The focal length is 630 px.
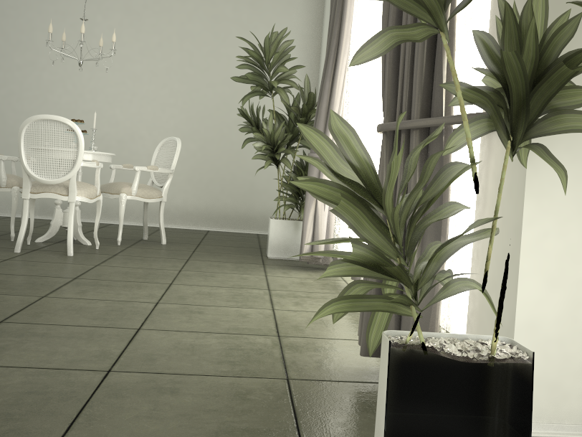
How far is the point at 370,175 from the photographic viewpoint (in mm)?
1571

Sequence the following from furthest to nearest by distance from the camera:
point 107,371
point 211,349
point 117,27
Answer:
1. point 117,27
2. point 211,349
3. point 107,371

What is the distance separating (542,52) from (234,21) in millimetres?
6932

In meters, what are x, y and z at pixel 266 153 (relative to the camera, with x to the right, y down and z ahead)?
(-0.21, -0.58, 5.64)

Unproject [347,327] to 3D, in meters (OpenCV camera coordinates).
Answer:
(0.28, 0.54, 3.17)

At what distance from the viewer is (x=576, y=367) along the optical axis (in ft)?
6.32

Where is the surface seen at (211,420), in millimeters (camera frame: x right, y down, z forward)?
(-226, 575, 1865)

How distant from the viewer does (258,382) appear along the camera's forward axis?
7.30 ft

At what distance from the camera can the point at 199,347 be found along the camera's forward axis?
8.60 ft

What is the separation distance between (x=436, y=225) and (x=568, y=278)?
1.57 ft

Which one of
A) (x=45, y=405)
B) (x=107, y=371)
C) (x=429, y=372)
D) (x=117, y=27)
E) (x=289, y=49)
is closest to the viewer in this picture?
(x=429, y=372)

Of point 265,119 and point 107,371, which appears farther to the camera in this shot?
point 265,119

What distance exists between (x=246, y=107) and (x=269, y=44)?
2.70 meters

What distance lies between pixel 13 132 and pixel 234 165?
275cm

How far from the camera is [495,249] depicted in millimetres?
2079

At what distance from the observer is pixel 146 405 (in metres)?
1.94

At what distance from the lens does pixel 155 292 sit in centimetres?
373

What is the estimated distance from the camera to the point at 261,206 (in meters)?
8.22

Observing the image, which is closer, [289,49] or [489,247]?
[489,247]

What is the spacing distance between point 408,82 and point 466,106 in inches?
9.0

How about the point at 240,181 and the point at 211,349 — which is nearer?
the point at 211,349

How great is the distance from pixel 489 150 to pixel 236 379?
3.90 feet

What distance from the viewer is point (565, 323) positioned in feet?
6.28
